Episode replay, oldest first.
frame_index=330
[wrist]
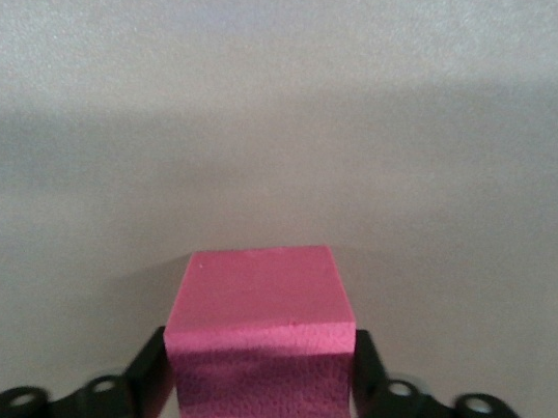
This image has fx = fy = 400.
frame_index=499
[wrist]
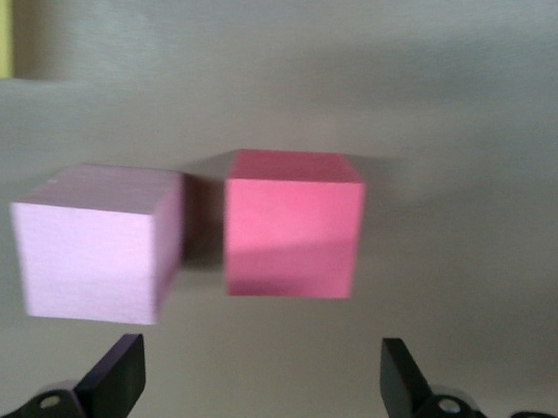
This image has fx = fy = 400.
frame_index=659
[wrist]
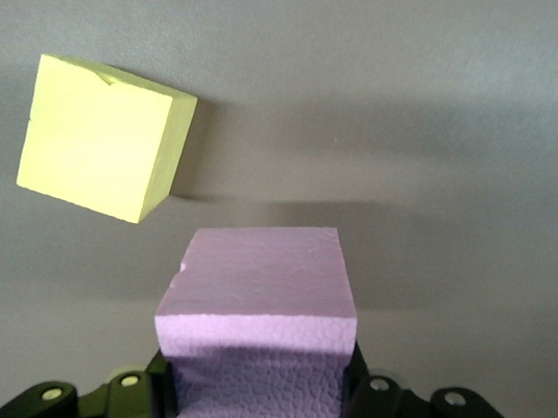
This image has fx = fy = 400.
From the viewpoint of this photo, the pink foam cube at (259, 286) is 131mm away.
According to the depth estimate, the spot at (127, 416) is 96mm from the camera.
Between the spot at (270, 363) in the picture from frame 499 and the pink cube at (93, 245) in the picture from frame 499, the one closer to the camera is the pink cube at (93, 245) in the picture from frame 499.
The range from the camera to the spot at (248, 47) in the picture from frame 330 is 150mm.
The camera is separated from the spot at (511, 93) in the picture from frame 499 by 221mm.
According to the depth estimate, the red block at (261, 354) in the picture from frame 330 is 129mm from the camera.
